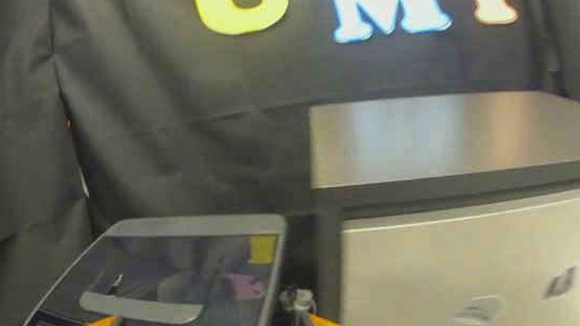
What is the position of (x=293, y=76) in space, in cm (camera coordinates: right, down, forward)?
(1.1, -17.7, 61.1)

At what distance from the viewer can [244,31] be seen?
23.40 inches

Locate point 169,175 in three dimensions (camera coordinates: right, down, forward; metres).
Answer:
(-0.221, 0.026, 0.616)

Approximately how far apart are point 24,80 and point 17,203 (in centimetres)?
28.1

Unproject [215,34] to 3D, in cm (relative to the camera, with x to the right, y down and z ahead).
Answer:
(-12.6, -27.2, 58.8)

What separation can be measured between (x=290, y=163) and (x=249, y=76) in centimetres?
19.2

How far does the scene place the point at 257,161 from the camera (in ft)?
2.063

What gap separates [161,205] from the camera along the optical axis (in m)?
0.618

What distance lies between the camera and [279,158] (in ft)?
2.069

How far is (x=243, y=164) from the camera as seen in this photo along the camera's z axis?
2.058 ft

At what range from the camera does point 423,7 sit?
1.876 ft

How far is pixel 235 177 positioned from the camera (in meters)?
0.630

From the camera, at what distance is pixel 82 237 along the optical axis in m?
0.583

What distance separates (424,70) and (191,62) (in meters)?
0.428

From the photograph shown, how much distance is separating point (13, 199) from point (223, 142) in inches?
17.25

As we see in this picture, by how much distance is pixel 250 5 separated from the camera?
23.01 inches

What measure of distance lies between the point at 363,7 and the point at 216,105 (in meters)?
0.350

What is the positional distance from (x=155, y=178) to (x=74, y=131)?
19.2 centimetres
